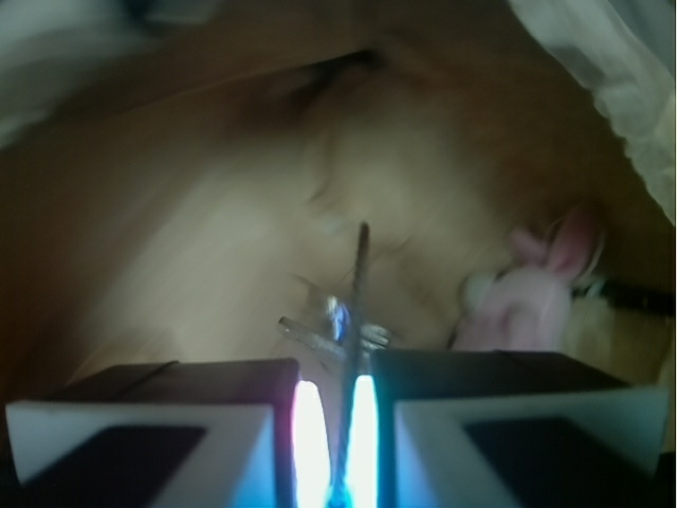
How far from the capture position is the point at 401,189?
176mm

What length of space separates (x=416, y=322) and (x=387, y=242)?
1.67 inches

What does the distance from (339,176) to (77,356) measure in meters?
0.16

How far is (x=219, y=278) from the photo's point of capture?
6.72 inches

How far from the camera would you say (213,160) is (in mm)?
172

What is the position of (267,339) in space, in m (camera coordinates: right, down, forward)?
(-0.027, 0.039, 0.171)

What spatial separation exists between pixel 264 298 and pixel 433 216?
0.09m

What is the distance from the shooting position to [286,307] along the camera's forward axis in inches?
6.76

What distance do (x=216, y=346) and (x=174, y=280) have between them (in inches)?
1.51

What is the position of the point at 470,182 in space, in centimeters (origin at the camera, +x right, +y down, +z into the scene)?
(7.6, -3.9, 17.7)

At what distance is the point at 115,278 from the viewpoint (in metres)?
0.17

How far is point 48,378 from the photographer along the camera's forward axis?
0.16 metres

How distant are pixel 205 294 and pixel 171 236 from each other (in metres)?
0.03

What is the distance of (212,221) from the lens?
17.1cm

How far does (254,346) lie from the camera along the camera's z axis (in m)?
0.17

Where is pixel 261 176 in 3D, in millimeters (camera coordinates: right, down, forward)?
(-30, -41, 173)

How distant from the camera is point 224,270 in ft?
0.56

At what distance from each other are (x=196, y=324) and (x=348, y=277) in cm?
7.8
